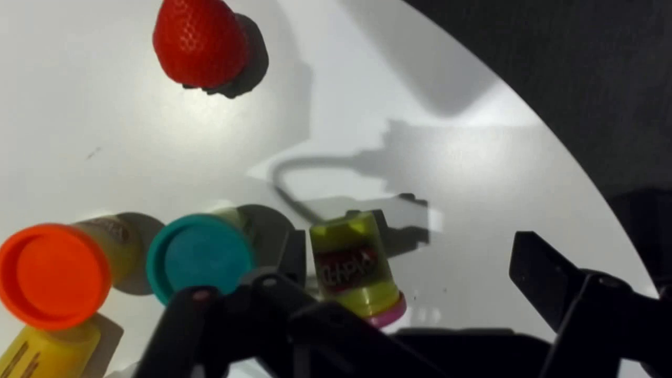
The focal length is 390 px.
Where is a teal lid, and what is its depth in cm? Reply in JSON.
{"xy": [199, 255], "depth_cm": 18.8}
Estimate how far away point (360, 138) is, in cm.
22.9
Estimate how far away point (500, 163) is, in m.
0.23
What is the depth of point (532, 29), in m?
0.90
